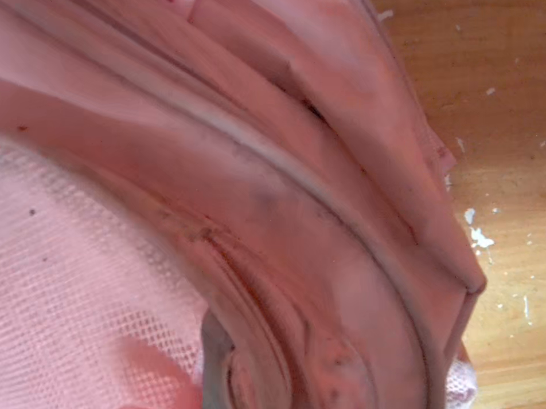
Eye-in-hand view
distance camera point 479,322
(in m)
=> Approximately 0.275 m
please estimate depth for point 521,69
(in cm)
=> Approximately 19.9 cm
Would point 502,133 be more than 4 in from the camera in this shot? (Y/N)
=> Y
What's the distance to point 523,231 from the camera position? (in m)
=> Approximately 0.244 m
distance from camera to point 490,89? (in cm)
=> Approximately 20.1 cm
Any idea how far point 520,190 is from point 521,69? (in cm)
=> Approximately 6.6 cm
